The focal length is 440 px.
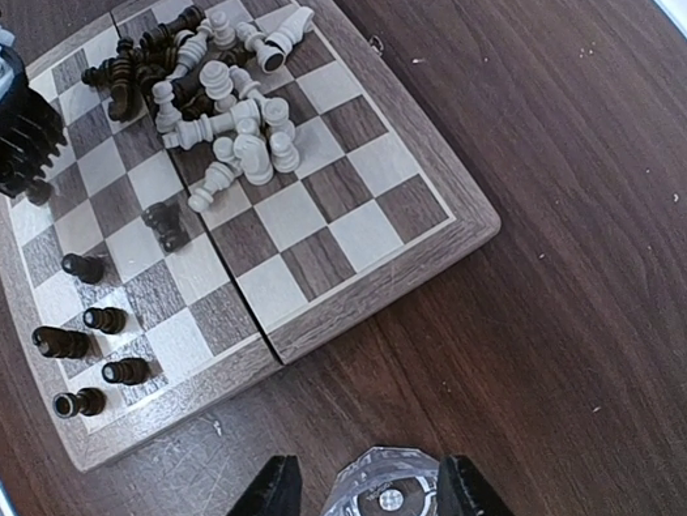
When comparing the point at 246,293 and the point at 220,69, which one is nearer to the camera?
the point at 220,69

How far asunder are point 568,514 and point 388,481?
0.410ft

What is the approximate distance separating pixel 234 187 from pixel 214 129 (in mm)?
34

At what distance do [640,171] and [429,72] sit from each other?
176 millimetres

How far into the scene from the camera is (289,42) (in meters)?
0.250

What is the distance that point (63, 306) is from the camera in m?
0.227

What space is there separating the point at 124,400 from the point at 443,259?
0.631 feet

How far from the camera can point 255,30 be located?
0.254m

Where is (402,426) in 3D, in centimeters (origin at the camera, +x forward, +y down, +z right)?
(24.0, 9.7, 3.3)

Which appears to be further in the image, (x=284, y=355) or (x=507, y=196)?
(x=507, y=196)

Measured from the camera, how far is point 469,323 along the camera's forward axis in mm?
252

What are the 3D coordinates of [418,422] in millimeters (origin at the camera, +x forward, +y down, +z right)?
(241, 95, 42)

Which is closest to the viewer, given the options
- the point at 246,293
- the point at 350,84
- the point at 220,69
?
the point at 220,69

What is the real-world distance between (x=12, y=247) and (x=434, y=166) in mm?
273

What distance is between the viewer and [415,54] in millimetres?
291

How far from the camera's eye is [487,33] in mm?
297

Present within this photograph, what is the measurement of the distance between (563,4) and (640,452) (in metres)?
0.362

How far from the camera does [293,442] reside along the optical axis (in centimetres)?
23.8

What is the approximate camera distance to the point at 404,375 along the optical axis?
0.246m

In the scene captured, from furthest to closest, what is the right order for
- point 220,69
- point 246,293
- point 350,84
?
point 350,84, point 246,293, point 220,69

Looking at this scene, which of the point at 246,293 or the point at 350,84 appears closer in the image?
the point at 246,293

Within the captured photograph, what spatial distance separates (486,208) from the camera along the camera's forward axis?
24.1cm

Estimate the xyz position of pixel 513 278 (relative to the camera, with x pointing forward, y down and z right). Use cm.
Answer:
(25.8, 1.3, 10.4)
